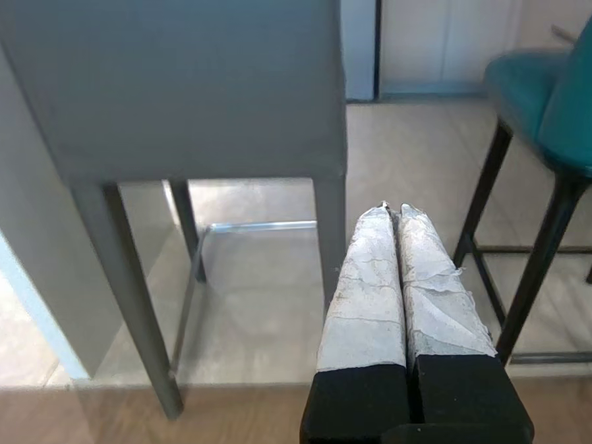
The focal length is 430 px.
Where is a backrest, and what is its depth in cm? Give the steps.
Pixel: (182, 87)
Edge pixels: (23, 91), (343, 85)
Span in the image = √((343 - 23)² + (91 - 85)²) = 320 px
Actual span ≈ 37.9 cm
Distance from the camera = focal length × actual span / span in the image = 430 × 37.9 / 320 = 50.9 cm
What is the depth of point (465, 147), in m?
1.958
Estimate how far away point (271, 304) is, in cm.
117.1
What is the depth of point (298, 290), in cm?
121.5
